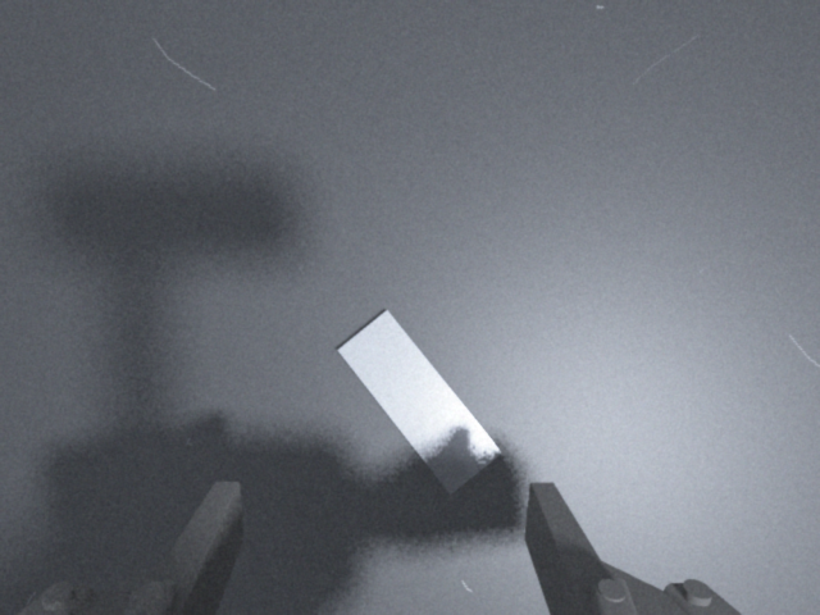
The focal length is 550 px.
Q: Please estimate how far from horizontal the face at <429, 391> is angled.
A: approximately 0 deg
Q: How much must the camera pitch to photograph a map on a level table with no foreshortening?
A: approximately 6 deg
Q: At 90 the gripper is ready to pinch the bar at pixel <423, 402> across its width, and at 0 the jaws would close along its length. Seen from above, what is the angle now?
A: approximately 51 deg
